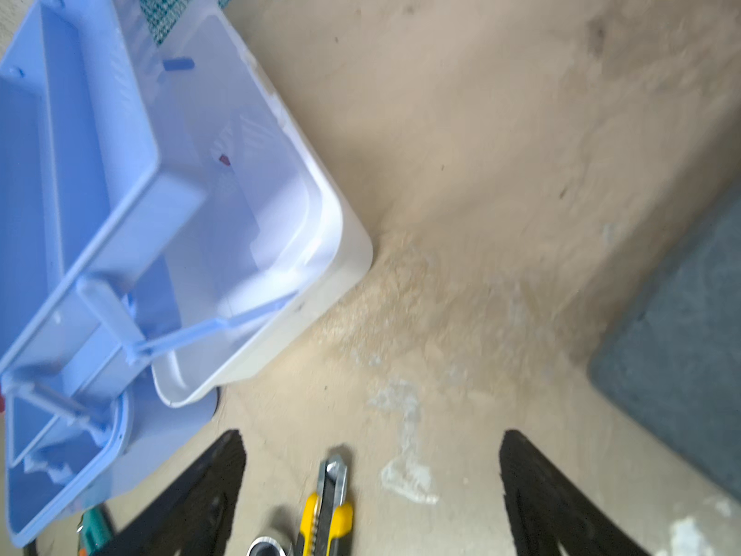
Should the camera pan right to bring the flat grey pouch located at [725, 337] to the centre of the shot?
Yes
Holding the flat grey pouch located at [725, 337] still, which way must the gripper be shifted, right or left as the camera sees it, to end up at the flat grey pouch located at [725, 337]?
Right
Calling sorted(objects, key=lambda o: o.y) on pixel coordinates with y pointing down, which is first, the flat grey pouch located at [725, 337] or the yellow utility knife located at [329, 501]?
The flat grey pouch
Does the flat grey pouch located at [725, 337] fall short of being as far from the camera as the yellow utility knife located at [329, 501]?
Yes
